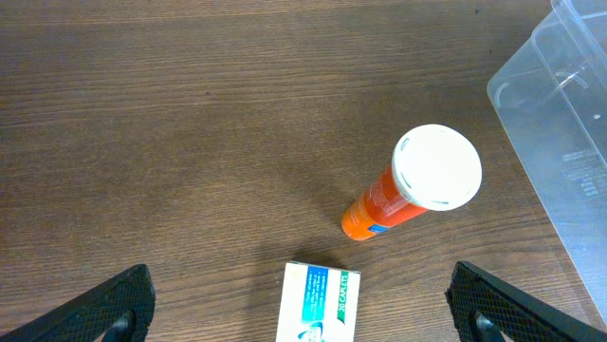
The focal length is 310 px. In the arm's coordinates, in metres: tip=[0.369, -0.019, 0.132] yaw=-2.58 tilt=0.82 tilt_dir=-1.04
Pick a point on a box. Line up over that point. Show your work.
Box: pixel (319, 302)
Where the gripper would land: (296, 284)
Gap right in the image ≈ 0.016 m
Gap up in the image ≈ -0.011 m
Image right, in the arm's axes = (cos(yaw), sin(yaw)) = (cos(-2.58), sin(-2.58)) = (-0.846, -0.533)
Image up, in the arm's axes = (-sin(yaw), cos(yaw)) = (0.533, -0.846)
Move = gap right × image right + gap up × image up = 0.016 × (-0.846, -0.533) + (-0.011) × (0.533, -0.846) = (-0.019, 0.001) m
New position = tip + move = (0.369, -0.019) + (-0.019, 0.001) = (0.350, -0.018) m
Distance to move = √((-0.019)² + 0.001²) = 0.019 m
Already lined up (within 0.02 m)? 0.019 < 0.02, so yes
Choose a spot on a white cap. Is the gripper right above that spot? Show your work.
White cap: pixel (437, 171)
Where the gripper would land: (296, 284)
Gap right in the image ≈ 0.052 m
Gap up in the image ≈ 0.039 m
Image right, in the arm's axes = (cos(yaw), sin(yaw)) = (cos(-2.58), sin(-2.58)) = (-0.846, -0.533)
Image up, in the arm's axes = (-sin(yaw), cos(yaw)) = (0.533, -0.846)
Move = gap right × image right + gap up × image up = 0.052 × (-0.846, -0.533) + 0.039 × (0.533, -0.846) = (-0.023, -0.061) m
New position = tip + move = (0.369, -0.019) + (-0.023, -0.061) = (0.346, -0.080) m
Distance to move = √((-0.023)² + (-0.061)²) = 0.065 m
Lined up (within 0.02 m)? 0.065 ≥ 0.02, so no
